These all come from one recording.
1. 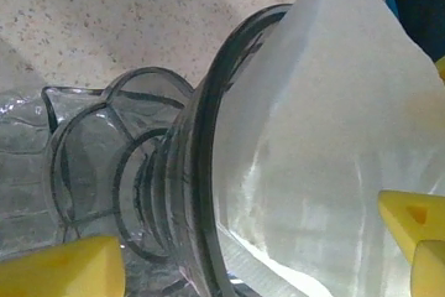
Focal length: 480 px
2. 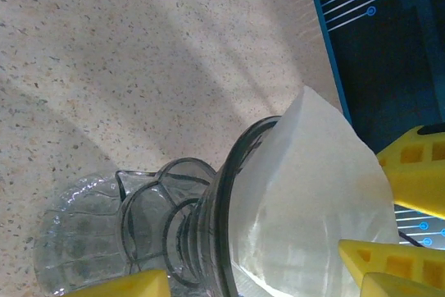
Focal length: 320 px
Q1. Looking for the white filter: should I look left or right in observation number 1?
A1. right

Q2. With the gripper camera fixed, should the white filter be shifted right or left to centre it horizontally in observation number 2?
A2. left

